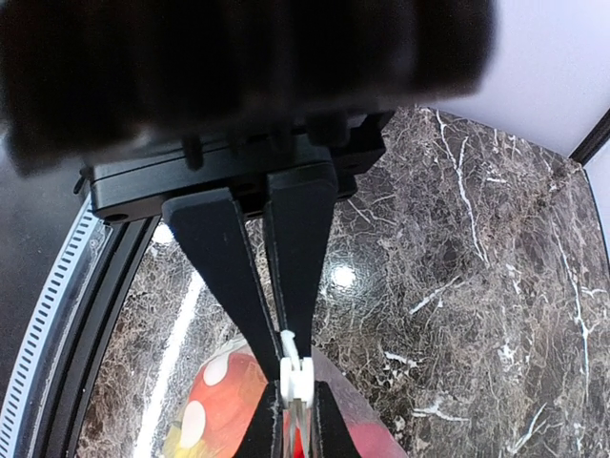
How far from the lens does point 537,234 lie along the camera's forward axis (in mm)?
401

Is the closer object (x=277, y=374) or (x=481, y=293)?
(x=277, y=374)

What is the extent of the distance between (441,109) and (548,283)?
13.47 inches

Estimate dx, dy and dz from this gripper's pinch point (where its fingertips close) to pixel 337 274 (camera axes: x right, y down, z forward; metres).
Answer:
(0.047, -0.002, 0.272)

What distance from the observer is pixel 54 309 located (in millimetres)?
322

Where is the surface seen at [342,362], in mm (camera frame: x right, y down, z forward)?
(48, 138, 319)

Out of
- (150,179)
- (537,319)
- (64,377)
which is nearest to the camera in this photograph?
(150,179)

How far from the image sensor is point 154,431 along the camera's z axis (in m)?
0.273

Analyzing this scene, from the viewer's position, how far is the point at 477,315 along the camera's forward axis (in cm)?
34.4

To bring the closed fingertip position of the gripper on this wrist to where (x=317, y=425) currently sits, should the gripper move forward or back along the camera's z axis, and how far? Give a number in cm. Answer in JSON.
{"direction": "back", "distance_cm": 2.3}

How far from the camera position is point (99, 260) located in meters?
0.359

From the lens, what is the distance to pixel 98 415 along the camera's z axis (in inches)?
10.73

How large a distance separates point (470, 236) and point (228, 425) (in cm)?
37.7

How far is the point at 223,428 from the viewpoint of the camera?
0.143m

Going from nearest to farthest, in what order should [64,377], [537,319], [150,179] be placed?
1. [150,179]
2. [64,377]
3. [537,319]

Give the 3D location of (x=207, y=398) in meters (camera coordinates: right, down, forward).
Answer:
(-0.048, 0.090, 0.155)

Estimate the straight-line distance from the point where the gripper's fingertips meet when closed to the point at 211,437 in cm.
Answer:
8.7

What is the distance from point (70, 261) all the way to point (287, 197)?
1.309 feet

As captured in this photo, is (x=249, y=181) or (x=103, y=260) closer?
(x=249, y=181)

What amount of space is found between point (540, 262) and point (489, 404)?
218 mm

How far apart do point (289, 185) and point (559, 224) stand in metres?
0.537

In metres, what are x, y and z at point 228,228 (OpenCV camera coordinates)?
(-0.018, 0.000, 0.084)

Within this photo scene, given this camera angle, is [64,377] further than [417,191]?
No

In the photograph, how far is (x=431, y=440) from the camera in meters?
0.277

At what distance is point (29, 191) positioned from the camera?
40.3cm

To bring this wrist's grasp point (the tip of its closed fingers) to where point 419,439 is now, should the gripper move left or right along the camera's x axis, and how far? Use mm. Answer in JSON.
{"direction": "right", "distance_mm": 130}

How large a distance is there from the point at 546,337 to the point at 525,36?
0.465 meters
